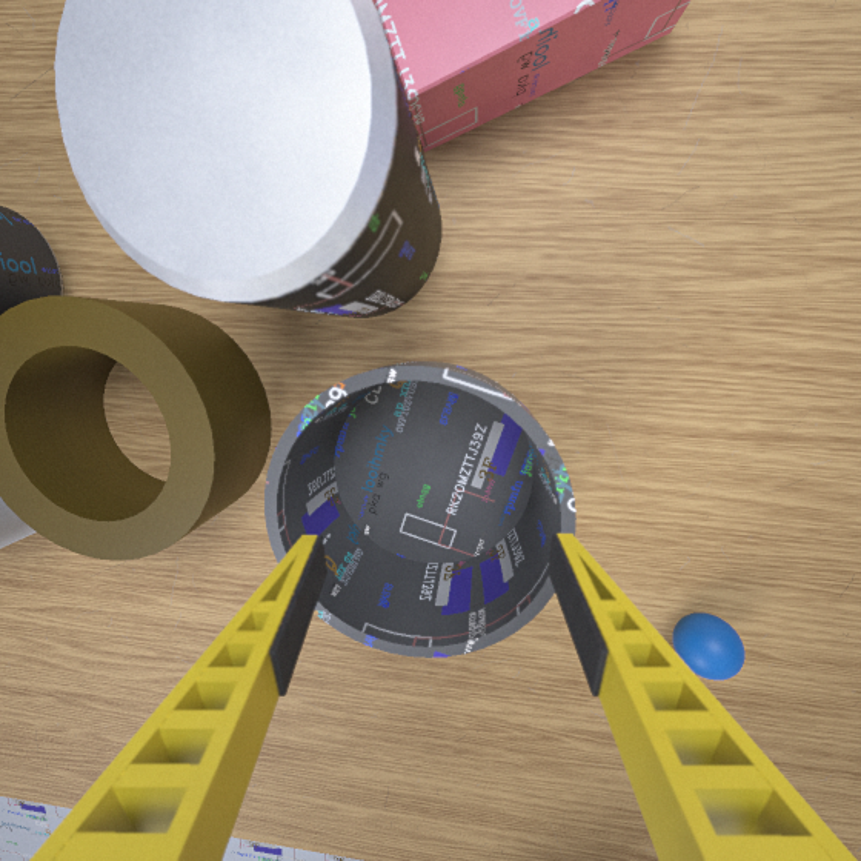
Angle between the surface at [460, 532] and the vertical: 90 deg
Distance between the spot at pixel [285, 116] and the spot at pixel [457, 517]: 0.173 meters
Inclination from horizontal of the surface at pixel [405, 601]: 88 deg
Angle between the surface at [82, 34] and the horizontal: 0 deg
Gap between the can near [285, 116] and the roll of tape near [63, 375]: 0.045 meters
